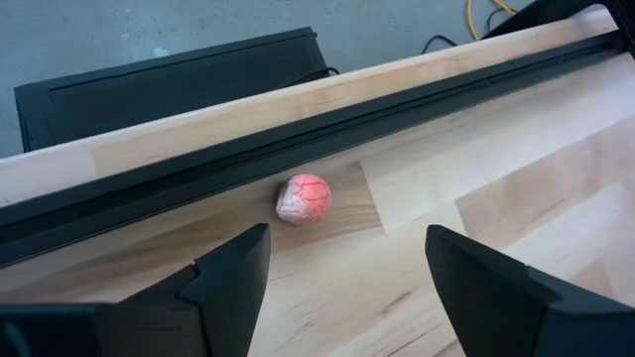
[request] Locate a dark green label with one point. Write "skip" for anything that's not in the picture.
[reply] skip
[request] Give a pixel on the black rail, and its distance along the optical axis in inches. Write "skip" for anything that's not in the picture.
[reply] <297, 139>, 6 in
[request] Is a small pink berry in the frame?
[reply] Yes.
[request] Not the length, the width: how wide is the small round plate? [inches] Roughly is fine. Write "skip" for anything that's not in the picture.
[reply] skip
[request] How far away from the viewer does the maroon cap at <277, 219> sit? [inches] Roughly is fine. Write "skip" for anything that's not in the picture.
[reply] skip
